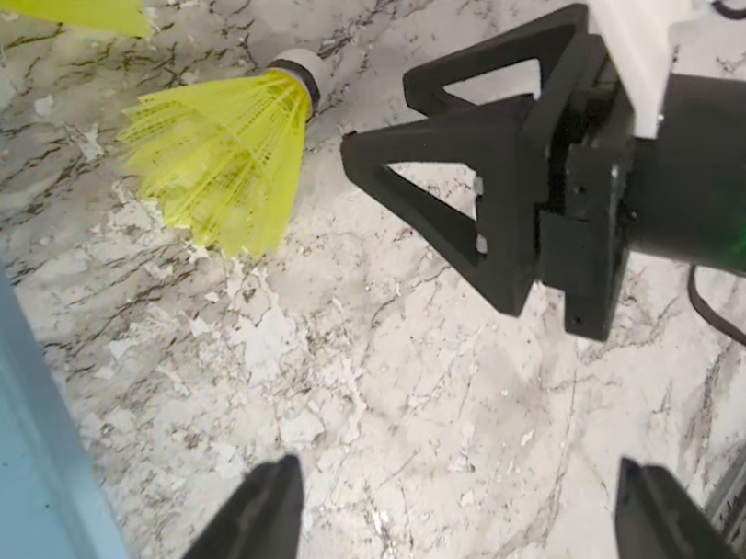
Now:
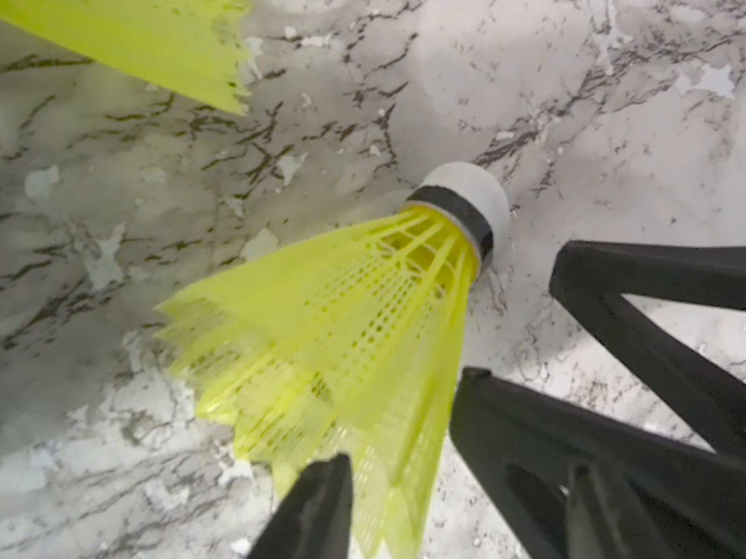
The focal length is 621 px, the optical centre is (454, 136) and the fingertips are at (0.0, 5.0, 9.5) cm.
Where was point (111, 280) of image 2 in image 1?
[97, 154]
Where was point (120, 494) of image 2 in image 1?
[131, 271]
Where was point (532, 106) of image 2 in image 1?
[343, 21]
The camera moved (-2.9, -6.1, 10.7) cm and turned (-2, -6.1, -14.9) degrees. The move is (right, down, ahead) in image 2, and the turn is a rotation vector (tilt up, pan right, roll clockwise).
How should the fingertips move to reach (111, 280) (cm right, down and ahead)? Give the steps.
Same point in image 1: (97, 154)
Lens distortion: small
Corrected for the turn = (97, 154) rotated by (2, 6.1, 14.9) degrees = (189, 53)
Parallax in y = 53 - 280 = -227 px
Pixels from centre = 53 - 136 = -83 px
Depth = (focal length · move down - pixels from centre · move ahead) / parallax = (621 · (-6.1) - (-83) · 10.7) / (-227) = (-3788.1 - (-888.1)) / (-227) = -2900 / (-227) = 12.8 cm
Right of the camera ≈ -7.1 cm
Down from the camera ≈ 2.8 cm
Offset = (right, down, depth) - fingertips = (-7.1, 2.8, 12.8) - (0.0, 5.0, 9.5) = (-7.1, -2.2, 3.3) cm
If I closed now, would that point be between the fingertips? no
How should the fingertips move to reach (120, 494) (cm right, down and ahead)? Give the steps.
Same point in image 1: (131, 271)
Lens distortion: small
Corrected for the turn = (131, 271) rotated by (2, 6.1, 14.9) degrees = (192, 168)
Parallax in y = 168 - 494 = -326 px
Pixels from centre = 168 - 136 = 32 px
Depth = (focal length · move down - pixels from centre · move ahead) / parallax = (621 · (-6.1) - 32 · 10.7) / (-326) = (-3788.1 - 342.4) / (-326) = -4130.5 / (-326) = 12.7 cm
Right of the camera ≈ -6.9 cm
Down from the camera ≈ 6.9 cm
Offset = (right, down, depth) - fingertips = (-6.9, 6.9, 12.7) - (0.0, 5.0, 9.5) = (-6.9, 1.9, 3.2) cm
If I closed now, would that point be between the fingertips? no
